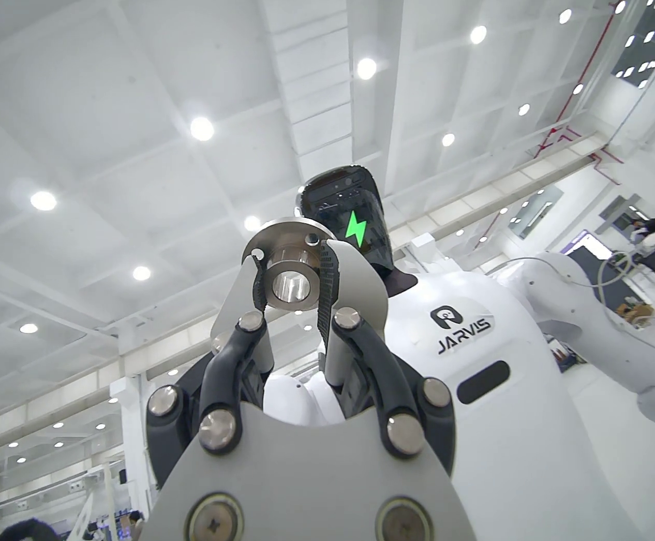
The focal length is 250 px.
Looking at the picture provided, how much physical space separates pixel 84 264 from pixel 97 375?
7.806 feet

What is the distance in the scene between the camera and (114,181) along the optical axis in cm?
242.9

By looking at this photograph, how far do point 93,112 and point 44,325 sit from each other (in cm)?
333.7

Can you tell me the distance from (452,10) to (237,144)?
2.755m

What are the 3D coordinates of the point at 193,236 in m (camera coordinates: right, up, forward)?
(-1.875, 0.453, 3.310)

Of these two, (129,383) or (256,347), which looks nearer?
(256,347)

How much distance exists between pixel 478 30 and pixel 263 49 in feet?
8.317

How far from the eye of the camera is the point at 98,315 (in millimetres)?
3566

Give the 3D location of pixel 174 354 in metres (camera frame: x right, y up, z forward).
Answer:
(-2.616, -1.434, 4.053)

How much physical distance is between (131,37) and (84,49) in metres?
0.387

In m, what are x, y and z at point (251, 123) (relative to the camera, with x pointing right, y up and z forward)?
(-0.848, 1.598, 2.589)

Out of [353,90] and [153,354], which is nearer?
[353,90]

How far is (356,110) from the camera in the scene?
3.004 meters

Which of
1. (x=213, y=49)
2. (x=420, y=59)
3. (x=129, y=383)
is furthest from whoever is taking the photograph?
(x=129, y=383)

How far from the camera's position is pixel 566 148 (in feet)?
15.126

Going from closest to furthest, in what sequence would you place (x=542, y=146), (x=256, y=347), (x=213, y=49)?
(x=256, y=347) < (x=213, y=49) < (x=542, y=146)

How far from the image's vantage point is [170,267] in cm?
353.1

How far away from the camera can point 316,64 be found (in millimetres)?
2321

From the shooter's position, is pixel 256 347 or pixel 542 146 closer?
pixel 256 347

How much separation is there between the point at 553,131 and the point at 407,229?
11.799ft

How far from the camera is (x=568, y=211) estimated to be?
15.472 ft

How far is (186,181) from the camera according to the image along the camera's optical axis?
2.754 meters

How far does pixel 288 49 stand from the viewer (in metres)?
2.132
